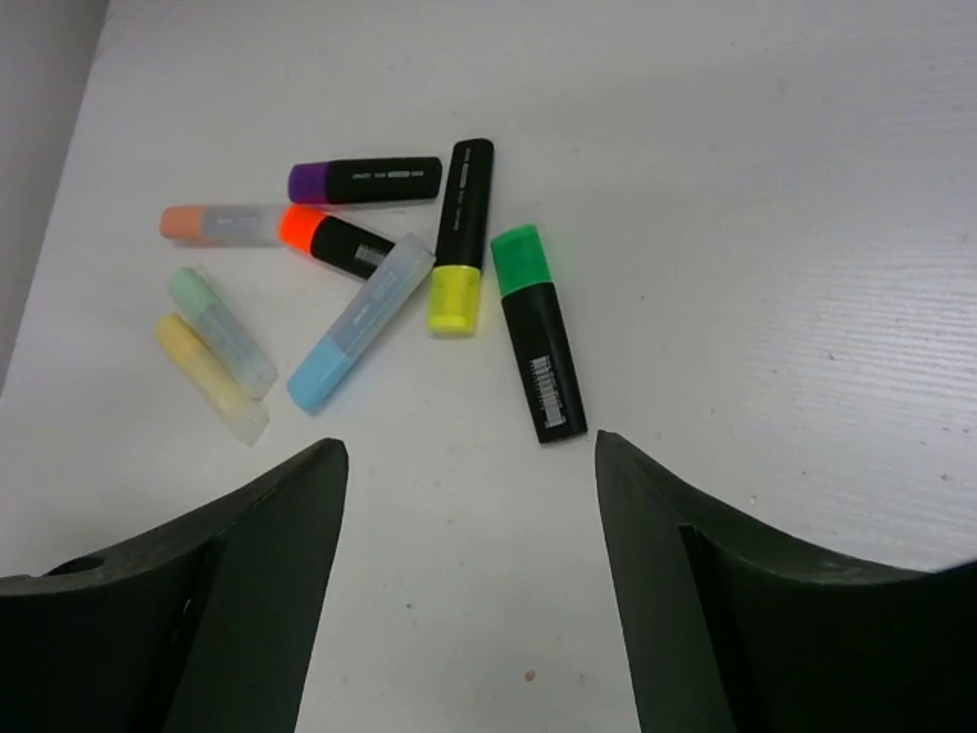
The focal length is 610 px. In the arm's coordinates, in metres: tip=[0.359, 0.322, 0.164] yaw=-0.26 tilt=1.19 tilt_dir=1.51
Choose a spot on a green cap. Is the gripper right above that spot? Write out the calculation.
Green cap: at (521, 268)
Spot straight below the gripper: (623, 485)
Gap right in the image ≈ -0.035 m
Gap up in the image ≈ 0.102 m
Image right, in the arm's axes = (cos(yaw), sin(yaw)) = (cos(-0.26), sin(-0.26)) = (0.966, -0.257)
Image up, in the arm's axes = (-sin(yaw), cos(yaw)) = (0.257, 0.966)
Move = gap right · image right + gap up · image up = -0.035 · (0.966, -0.257) + 0.102 · (0.257, 0.966) = (-0.008, 0.108) m
Target = tip + move = (0.359, 0.322) + (-0.008, 0.108) = (0.351, 0.430) m
Distance to move = √((-0.008)² + 0.108²) = 0.108 m
Lined up (within 0.02 m)? 0.108 ≥ 0.02, so no
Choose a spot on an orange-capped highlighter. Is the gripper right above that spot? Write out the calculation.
Orange-capped highlighter: at (330, 240)
Spot straight below the gripper: (623, 485)
Gap right in the image ≈ -0.155 m
Gap up in the image ≈ 0.145 m
Image right, in the arm's axes = (cos(yaw), sin(yaw)) = (cos(-0.26), sin(-0.26)) = (0.966, -0.257)
Image up, in the arm's axes = (-sin(yaw), cos(yaw)) = (0.257, 0.966)
Move = gap right · image right + gap up · image up = -0.155 · (0.966, -0.257) + 0.145 · (0.257, 0.966) = (-0.112, 0.180) m
Target = tip + move = (0.359, 0.322) + (-0.112, 0.180) = (0.247, 0.502) m
Distance to move = √((-0.112)² + 0.180²) = 0.212 m
Lined up (within 0.02 m)? 0.212 ≥ 0.02, so no
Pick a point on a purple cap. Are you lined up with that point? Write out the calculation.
Purple cap: at (307, 179)
Spot straight below the gripper: (623, 485)
Gap right in the image ≈ -0.174 m
Gap up in the image ≈ 0.191 m
Image right, in the arm's axes = (cos(yaw), sin(yaw)) = (cos(-0.26), sin(-0.26)) = (0.966, -0.257)
Image up, in the arm's axes = (-sin(yaw), cos(yaw)) = (0.257, 0.966)
Move = gap right · image right + gap up · image up = -0.174 · (0.966, -0.257) + 0.191 · (0.257, 0.966) = (-0.119, 0.229) m
Target = tip + move = (0.359, 0.322) + (-0.119, 0.229) = (0.240, 0.551) m
Distance to move = √((-0.119)² + 0.229²) = 0.258 m
Lined up (within 0.02 m)? 0.258 ≥ 0.02, so no
